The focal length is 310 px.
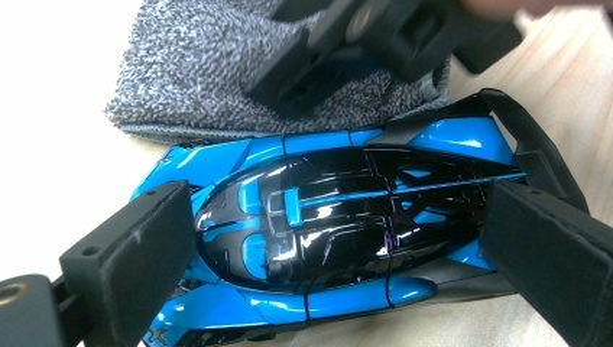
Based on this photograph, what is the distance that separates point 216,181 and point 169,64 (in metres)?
0.053

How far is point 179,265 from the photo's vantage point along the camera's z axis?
7.9 cm

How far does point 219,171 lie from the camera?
0.354ft

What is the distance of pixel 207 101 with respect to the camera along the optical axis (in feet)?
0.393

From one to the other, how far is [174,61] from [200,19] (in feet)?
0.071

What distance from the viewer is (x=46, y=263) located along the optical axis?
4.57 inches

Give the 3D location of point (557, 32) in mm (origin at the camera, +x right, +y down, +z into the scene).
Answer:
(142, -80, 176)

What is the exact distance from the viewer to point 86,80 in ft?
0.504

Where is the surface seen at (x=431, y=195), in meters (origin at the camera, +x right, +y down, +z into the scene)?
(0.039, 0.007, 0.097)

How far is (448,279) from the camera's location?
0.092m

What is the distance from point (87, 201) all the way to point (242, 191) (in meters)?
0.072

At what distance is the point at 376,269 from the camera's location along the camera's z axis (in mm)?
91

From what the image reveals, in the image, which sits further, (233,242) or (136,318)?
(233,242)

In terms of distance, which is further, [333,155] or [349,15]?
[333,155]

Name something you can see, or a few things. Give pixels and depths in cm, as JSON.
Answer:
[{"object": "glossy blue-black toy car", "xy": [339, 232], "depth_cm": 9.0}]

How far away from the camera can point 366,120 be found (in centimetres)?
12.1

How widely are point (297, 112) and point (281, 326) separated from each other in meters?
0.072

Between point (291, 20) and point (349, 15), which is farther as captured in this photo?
point (291, 20)
